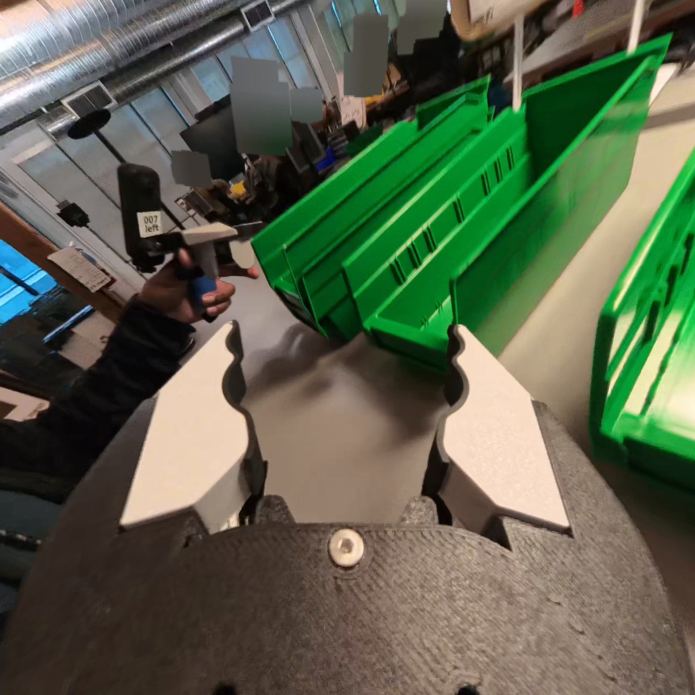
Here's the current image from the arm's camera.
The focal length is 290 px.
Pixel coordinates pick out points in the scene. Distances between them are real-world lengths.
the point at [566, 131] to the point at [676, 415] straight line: 28.9 cm.
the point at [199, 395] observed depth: 8.6 cm.
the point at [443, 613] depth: 4.4 cm.
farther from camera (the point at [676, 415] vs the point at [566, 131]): The point at [566, 131].
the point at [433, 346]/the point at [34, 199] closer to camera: The point at [433, 346].
